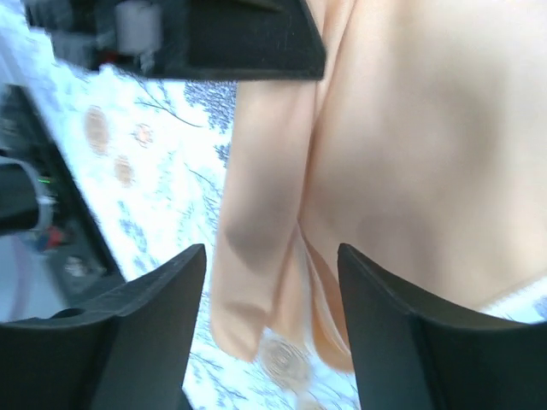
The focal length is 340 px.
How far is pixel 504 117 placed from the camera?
123mm

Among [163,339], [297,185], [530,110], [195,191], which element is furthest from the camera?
[195,191]

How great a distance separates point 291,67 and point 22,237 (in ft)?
1.196

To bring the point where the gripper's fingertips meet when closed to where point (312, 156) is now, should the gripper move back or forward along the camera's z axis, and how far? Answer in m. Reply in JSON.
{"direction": "forward", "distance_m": 0.018}

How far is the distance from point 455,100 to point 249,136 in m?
0.087

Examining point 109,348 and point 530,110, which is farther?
point 530,110

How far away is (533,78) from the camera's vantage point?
0.117m

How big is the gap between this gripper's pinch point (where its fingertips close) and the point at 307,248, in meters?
0.036

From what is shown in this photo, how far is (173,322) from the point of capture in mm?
104

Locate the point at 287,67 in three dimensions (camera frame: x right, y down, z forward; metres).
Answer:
(0.005, -0.053, 0.125)

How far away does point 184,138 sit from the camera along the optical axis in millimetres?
210

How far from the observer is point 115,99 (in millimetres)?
236

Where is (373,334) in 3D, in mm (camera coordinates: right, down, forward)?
(29, 37, 98)

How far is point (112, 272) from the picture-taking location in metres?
0.287

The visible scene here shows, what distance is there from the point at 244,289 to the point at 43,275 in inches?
11.85

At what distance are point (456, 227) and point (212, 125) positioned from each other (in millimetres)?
138

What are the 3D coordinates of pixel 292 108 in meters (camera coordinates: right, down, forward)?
(0.009, -0.045, 0.151)

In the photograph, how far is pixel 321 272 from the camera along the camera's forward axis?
0.178 m

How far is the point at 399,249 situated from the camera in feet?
0.507

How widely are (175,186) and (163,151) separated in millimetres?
24

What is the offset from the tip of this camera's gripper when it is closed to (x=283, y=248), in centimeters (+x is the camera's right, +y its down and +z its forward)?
(0.6, 0.2, 2.4)

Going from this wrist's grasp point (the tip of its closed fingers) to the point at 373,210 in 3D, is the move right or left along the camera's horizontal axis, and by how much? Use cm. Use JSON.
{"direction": "right", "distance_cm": 4.8}

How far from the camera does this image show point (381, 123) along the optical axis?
5.77 inches

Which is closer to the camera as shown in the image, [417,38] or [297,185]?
[417,38]

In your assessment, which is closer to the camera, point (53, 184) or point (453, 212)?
point (453, 212)

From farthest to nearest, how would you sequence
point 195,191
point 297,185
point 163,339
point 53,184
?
point 53,184
point 195,191
point 297,185
point 163,339

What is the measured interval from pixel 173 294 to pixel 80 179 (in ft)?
0.749
